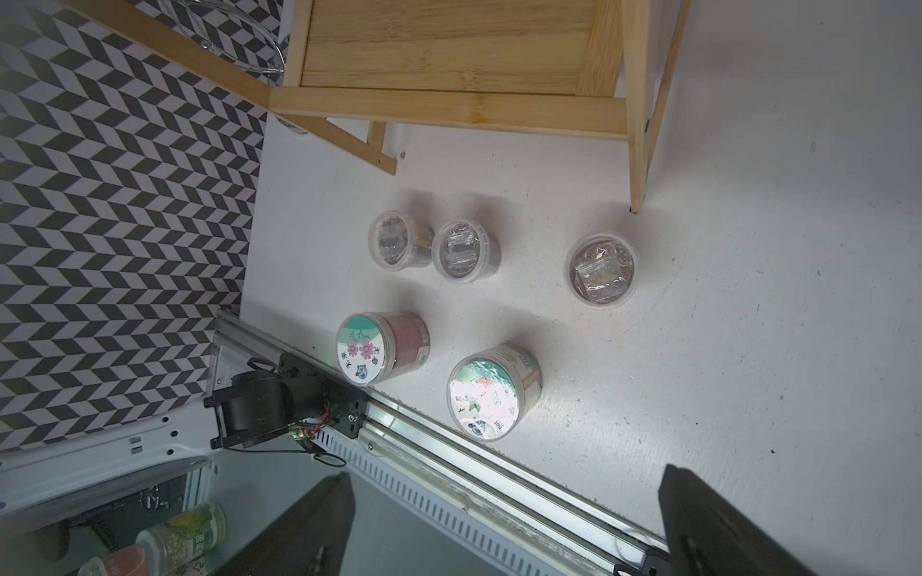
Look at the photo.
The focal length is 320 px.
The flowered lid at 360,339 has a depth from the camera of 14.8 inches.
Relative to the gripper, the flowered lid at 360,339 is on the left.
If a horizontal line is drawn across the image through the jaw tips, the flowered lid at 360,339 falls above it.
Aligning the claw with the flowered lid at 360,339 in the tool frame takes 5.9 inches to the left and 4.6 inches down.
